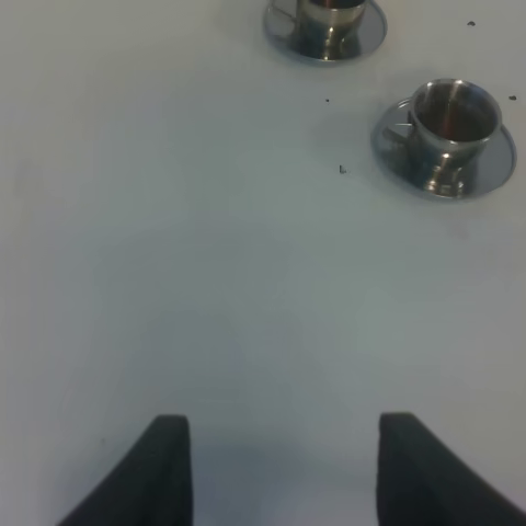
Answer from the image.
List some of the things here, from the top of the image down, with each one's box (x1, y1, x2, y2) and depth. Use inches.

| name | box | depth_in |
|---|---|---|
| metal saucer | [264, 0, 388, 65] | 20.2 |
| metal cup | [294, 0, 368, 60] | 19.3 |
| metal cup | [385, 79, 502, 196] | 17.1 |
| metal saucer | [371, 99, 517, 199] | 17.3 |

